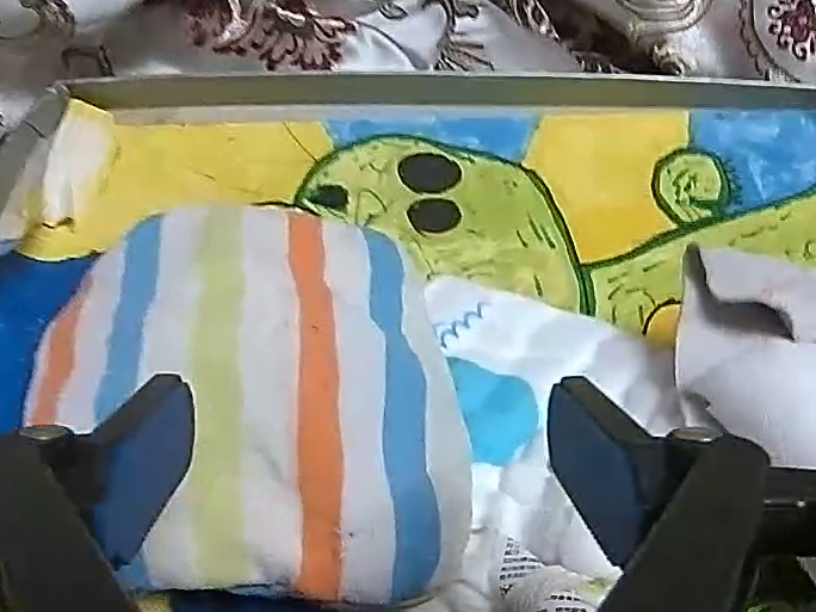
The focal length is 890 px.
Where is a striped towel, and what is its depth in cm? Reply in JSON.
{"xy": [331, 475], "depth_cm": 20.1}
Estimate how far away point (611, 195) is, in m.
0.357
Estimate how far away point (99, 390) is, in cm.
21.0
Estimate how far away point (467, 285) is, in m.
0.298
